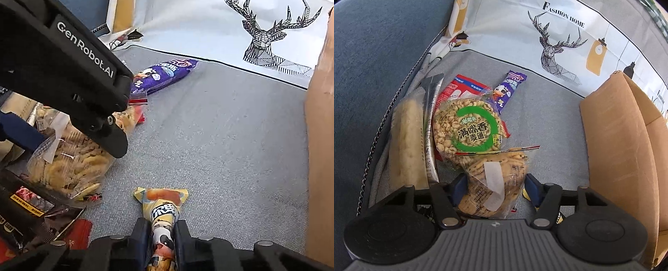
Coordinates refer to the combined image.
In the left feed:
(1) What's the z-distance of the point at <161, 159> from the camera? No need to be exact.
Solution: Around 23 cm.
(2) How far does the camera sit from the yellow snack stick seen at <162, 227>? No need to be exact.
Solution: Around 12 cm.
(3) In three-dimensional space, how far apart are the yellow snack stick seen at <162, 227> and the point at <152, 183>? No need to be exact.
Solution: Around 9 cm.
(4) Less than 20 cm from the camera: is that where the point at <38, 40> is?
Solution: Yes.
